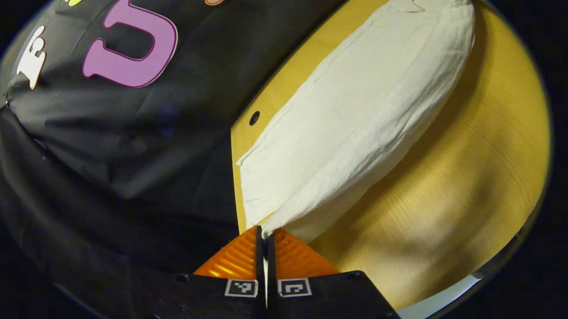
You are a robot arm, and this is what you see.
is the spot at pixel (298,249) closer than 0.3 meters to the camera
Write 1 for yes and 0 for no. 1
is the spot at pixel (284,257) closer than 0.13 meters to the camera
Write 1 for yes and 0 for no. 1
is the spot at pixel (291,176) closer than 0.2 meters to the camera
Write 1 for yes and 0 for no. 0
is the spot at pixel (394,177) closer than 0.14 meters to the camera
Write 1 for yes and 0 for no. 0
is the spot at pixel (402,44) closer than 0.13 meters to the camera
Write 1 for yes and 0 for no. 0
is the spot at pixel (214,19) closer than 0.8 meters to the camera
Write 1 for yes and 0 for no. 1
